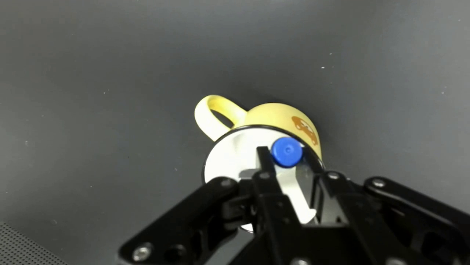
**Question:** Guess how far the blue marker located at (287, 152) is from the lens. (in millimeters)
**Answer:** 161

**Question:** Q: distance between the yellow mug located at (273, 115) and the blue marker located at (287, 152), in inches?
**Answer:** 2.5

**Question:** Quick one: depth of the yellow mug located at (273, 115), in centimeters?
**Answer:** 21.9

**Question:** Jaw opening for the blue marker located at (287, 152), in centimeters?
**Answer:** 1.9

